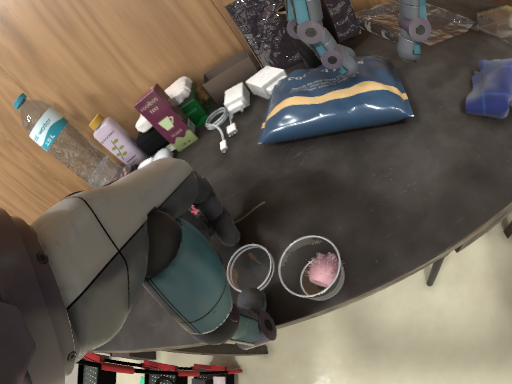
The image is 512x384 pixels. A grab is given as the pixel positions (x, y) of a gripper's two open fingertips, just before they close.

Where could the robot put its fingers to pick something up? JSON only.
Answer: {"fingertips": [[222, 137], [243, 125]]}

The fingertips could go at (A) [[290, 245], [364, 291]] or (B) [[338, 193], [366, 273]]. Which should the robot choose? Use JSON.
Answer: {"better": "A", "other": "slips"}

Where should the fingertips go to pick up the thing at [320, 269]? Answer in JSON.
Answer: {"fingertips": [[288, 306], [349, 243]]}

